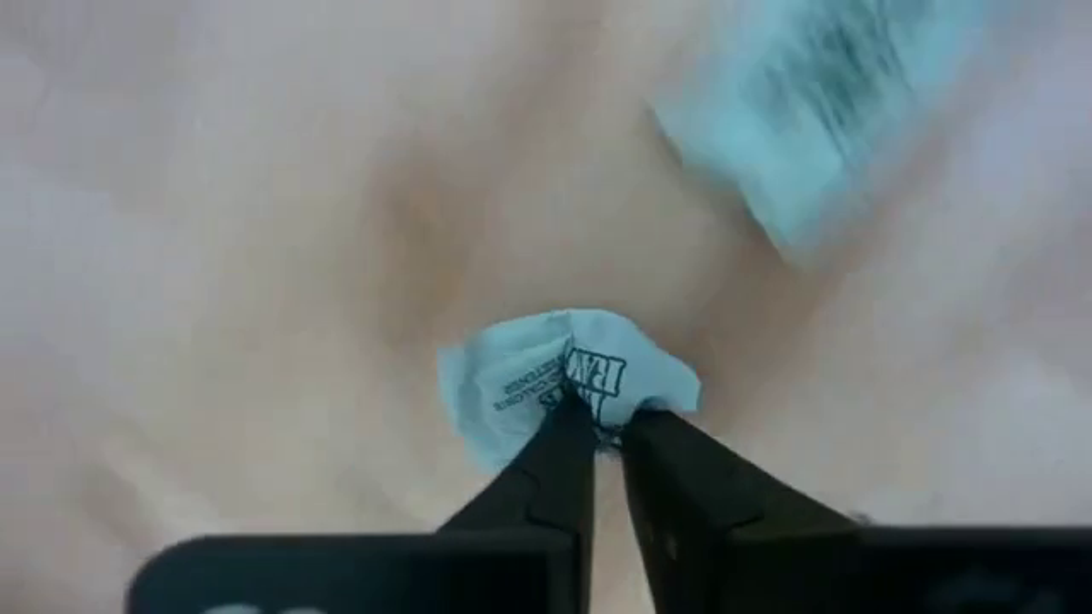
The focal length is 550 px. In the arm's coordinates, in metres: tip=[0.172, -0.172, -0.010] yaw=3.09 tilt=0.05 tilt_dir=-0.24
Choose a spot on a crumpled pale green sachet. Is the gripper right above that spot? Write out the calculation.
Crumpled pale green sachet: pixel (563, 379)
Spot straight below the gripper: (600, 394)
Error right in the image ≈ -0.007 m
Error up in the image ≈ 0.008 m
Image right, in the arm's axes = (cos(yaw), sin(yaw)) = (cos(3.09), sin(3.09)) = (-0.999, 0.052)
Image up, in the arm's axes = (-sin(yaw), cos(yaw)) = (-0.052, -0.999)
Move = error right × image right + error up × image up = -0.007 × (-0.999, 0.052) + 0.008 × (-0.052, -0.999) = (0.007, -0.008) m
New position = tip + move = (0.172, -0.172) + (0.007, -0.008) = (0.179, -0.180) m
Distance to move = √(0.007² + (-0.008)²) = 0.011 m
Lined up (within 0.02 m)? 0.011 < 0.02, so yes
